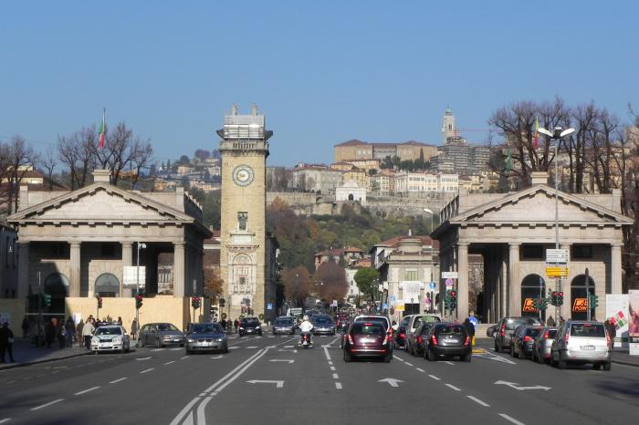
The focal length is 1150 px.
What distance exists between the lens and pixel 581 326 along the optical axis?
40344 millimetres

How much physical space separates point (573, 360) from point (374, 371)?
791 centimetres

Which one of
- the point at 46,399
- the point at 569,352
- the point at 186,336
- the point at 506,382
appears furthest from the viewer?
the point at 186,336

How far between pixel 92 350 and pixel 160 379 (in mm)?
23975

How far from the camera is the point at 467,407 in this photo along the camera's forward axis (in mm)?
23688

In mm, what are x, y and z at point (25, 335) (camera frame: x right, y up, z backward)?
(-19234, -8022, -75125)

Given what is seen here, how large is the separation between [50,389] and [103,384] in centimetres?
222

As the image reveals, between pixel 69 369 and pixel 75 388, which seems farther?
pixel 69 369

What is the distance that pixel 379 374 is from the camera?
1395 inches

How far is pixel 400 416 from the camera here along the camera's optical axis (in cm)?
2167

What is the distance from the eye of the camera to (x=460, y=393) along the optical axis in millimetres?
27484

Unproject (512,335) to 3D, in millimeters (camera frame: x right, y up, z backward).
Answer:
(8857, -5632, -52750)

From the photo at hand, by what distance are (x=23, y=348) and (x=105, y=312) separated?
52.6 feet

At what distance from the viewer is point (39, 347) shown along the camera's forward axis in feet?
205

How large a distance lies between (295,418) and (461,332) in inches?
984

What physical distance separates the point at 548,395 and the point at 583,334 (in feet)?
43.6

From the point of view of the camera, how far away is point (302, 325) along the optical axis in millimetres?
56656

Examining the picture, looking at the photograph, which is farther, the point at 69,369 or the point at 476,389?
the point at 69,369

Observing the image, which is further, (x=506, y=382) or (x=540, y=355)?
(x=540, y=355)

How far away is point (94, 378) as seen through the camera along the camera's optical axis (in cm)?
3428

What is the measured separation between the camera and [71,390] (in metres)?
28.9

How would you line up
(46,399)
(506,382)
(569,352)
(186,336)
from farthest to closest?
(186,336), (569,352), (506,382), (46,399)

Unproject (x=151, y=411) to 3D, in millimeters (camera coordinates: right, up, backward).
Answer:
(-3309, -3919, -22594)
